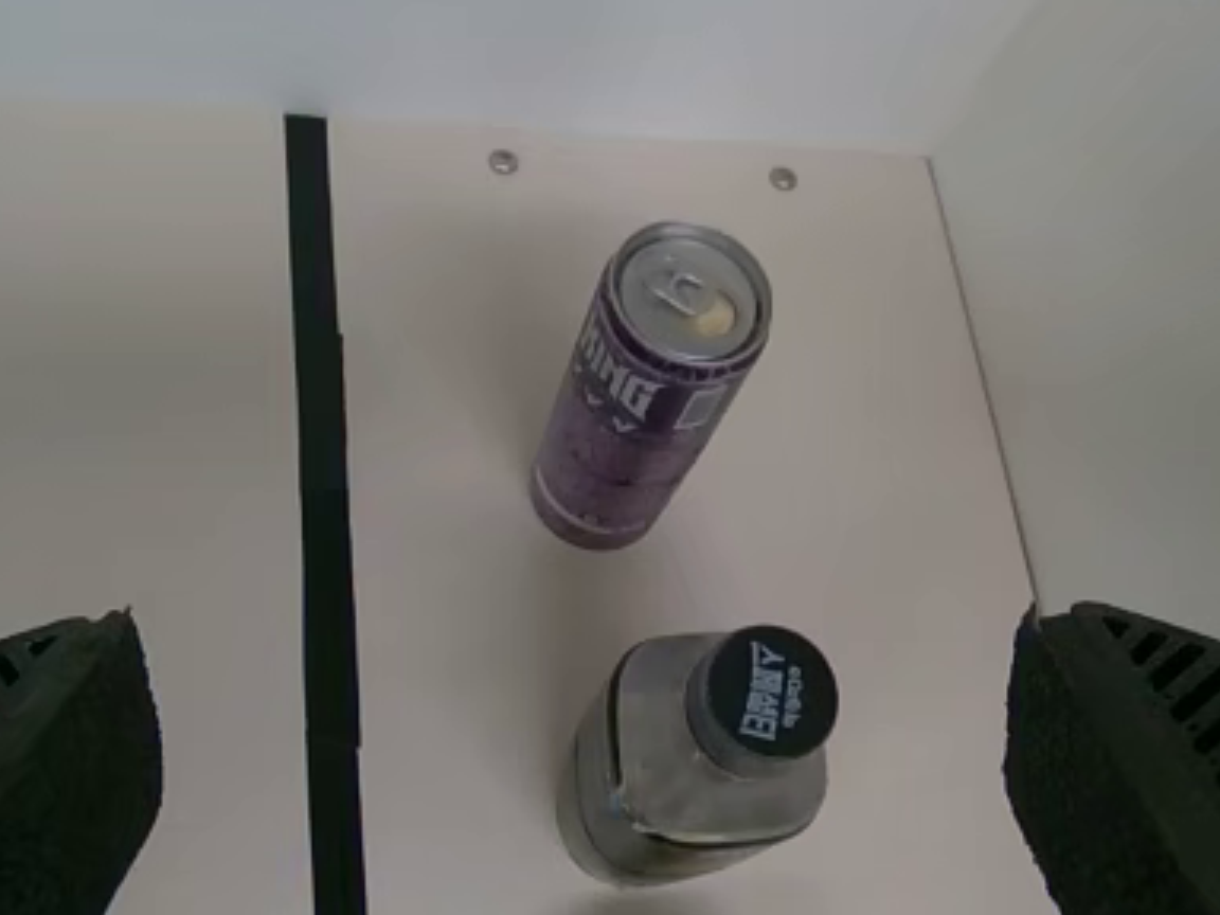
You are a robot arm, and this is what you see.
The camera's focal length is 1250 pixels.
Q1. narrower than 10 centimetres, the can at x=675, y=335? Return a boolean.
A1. true

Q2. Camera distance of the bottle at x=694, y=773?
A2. 35.6 centimetres

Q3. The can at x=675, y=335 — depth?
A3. 39.4 centimetres

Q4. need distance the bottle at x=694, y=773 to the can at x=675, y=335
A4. 13.7 centimetres

